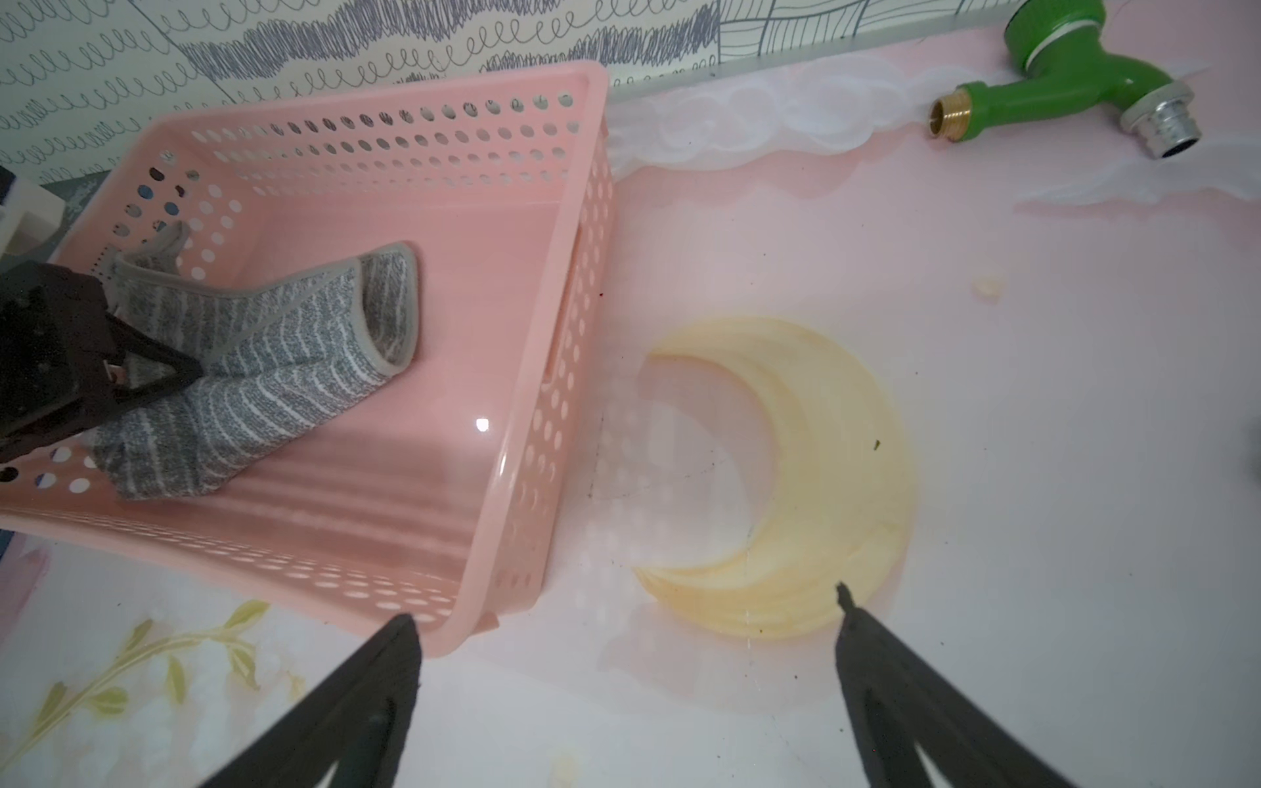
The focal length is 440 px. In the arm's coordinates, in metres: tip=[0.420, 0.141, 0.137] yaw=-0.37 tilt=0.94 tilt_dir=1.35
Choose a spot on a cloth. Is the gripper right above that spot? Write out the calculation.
Cloth: at (295, 346)
Where the gripper would land: (681, 630)
Gap right in the image ≈ -0.241 m
Gap up in the image ≈ 0.152 m
Image right, in the arm's axes = (cos(yaw), sin(yaw)) = (cos(-0.37), sin(-0.37)) = (0.932, -0.362)
Image up, in the arm's axes = (-sin(yaw), cos(yaw)) = (0.362, 0.932)
Move = gap right × image right + gap up × image up = -0.241 × (0.932, -0.362) + 0.152 × (0.362, 0.932) = (-0.170, 0.229) m
New position = tip + move = (0.420, 0.141) + (-0.170, 0.229) = (0.250, 0.370) m
Length of the move = √((-0.170)² + 0.229²) = 0.285 m
Lined up (within 0.02 m)? 0.285 ≥ 0.02, so no
